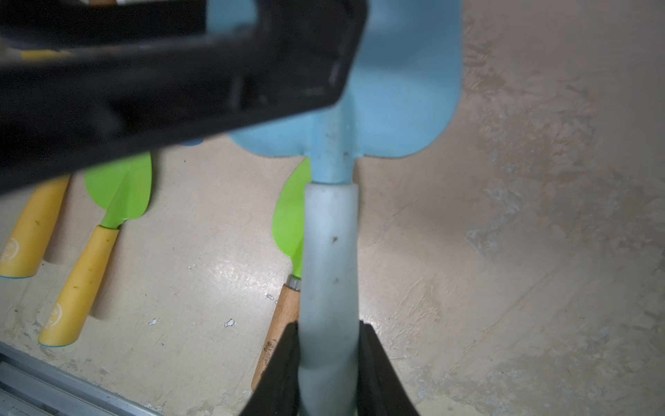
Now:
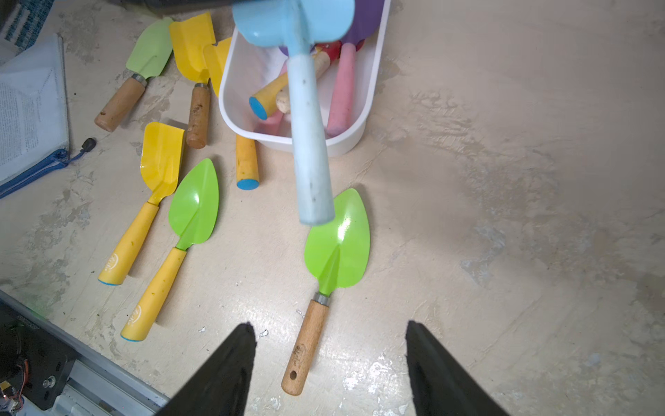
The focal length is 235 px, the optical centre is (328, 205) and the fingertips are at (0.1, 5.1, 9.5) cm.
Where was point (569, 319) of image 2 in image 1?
[582, 292]
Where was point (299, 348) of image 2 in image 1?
[270, 344]
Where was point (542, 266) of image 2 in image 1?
[560, 233]
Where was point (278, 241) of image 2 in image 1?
[238, 213]
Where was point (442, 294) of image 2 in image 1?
[441, 270]
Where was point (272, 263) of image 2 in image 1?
[233, 240]
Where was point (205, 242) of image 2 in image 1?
[142, 217]
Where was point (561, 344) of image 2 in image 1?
[570, 319]
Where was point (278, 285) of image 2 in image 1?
[243, 267]
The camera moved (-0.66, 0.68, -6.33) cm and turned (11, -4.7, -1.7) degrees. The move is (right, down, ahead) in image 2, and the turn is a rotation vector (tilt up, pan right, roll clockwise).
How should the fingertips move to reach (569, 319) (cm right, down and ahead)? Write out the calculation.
In image 1: (582, 292)
Lens distortion: small
Corrected for the turn = (582, 292) rotated by (-11, 4.7, 1.7) degrees = (656, 371)
Shift in x = 656 − 569 = 87 px
Pixels from centre = 656 − 328 = 328 px
Depth = (focal length × move right − pixels from centre × move ahead) / shift = (235 × (-0.66) − 328 × (-6.33)) / 87 = (-155.1 − (-2076.24)) / 87 = 1921.14 / 87 = 22.1 cm
Right of the camera ≈ 22.8 cm
Down from the camera ≈ 10.0 cm
From the fingertips = (right, down, depth) − fingertips = (22.8, 10.0, 22.1) − (0.1, 5.1, 9.5) = (22.7, 4.9, 12.6) cm
Would the fingertips close on that exact spot? no
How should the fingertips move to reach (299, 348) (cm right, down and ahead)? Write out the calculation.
In image 1: (270, 344)
Lens distortion: small
Corrected for the turn = (270, 344) rotated by (-11, 4.7, 1.7) degrees = (278, 408)
Shift in y = 408 − 348 = 60 px
Pixels from centre = 408 − 205 = 203 px
Depth = (focal length × move down − pixels from centre × move ahead) / shift = (235 × 0.68 − 203 × (-6.33)) / 60 = (159.8 − (-1284.99)) / 60 = 1444.79 / 60 = 24.1 cm
Right of the camera ≈ -2.9 cm
Down from the camera ≈ 13.7 cm
From the fingertips = (right, down, depth) − fingertips = (-2.9, 13.7, 24.1) − (0.1, 5.1, 9.5) = (-3.0, 8.6, 14.6) cm
Would the fingertips close on that exact spot? no
